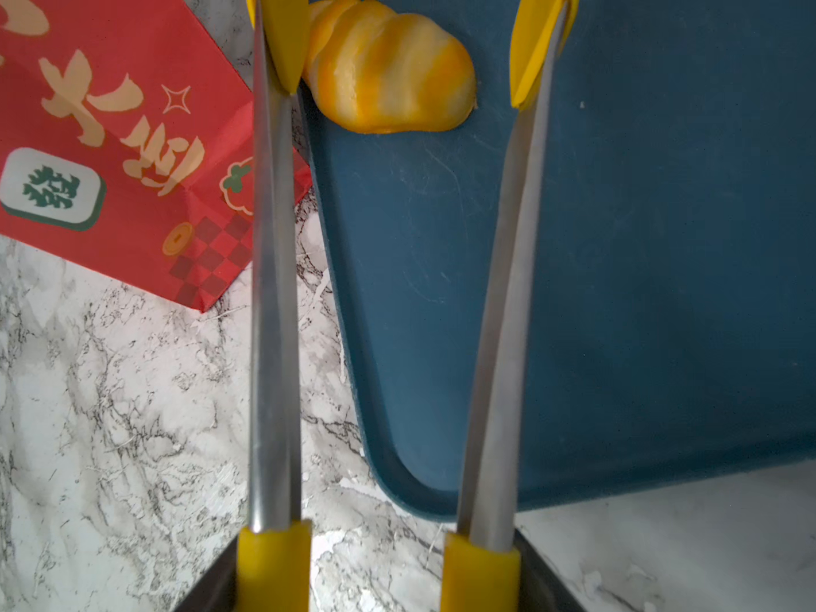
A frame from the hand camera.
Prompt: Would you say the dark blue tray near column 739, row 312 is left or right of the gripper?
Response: Right

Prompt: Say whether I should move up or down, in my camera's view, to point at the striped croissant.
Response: Up

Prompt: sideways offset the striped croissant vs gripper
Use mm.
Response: 4 millimetres to the right

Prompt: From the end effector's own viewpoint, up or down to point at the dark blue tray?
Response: Up

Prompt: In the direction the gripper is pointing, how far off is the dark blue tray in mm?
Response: 67 millimetres

